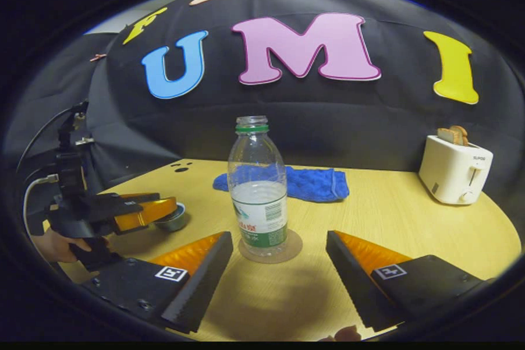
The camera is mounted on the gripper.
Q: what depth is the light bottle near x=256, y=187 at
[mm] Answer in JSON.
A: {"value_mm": 179}
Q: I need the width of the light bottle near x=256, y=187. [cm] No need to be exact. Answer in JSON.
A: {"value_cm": 6}
